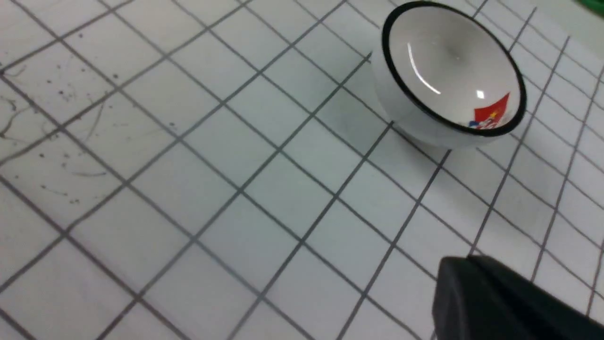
Looking at point (34, 214) and point (485, 288), the camera sits closer to point (485, 288).
distance from point (321, 138) to point (194, 119) is roughly 8.4 centimetres
The distance from point (423, 275) to point (244, 157) is 13.5 centimetres.
Looking through the camera, point (381, 159) is about 30.1 centimetres away.
The range from the camera to point (423, 275) is 27.0 centimetres.
